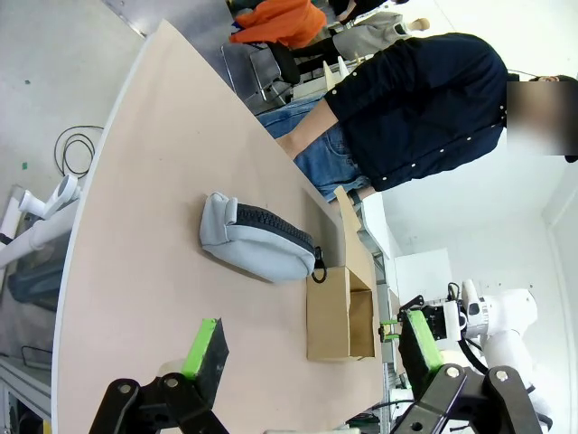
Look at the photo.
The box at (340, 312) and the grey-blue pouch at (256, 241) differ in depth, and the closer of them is the grey-blue pouch.
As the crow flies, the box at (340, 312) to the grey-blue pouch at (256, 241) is twenty-nine centimetres.
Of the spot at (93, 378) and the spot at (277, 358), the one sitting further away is the spot at (277, 358).
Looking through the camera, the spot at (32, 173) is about eighty-six centimetres away.
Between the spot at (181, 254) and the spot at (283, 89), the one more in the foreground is the spot at (181, 254).
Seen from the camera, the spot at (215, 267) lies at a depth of forty-two centimetres.
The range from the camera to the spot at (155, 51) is thirty-seven centimetres.
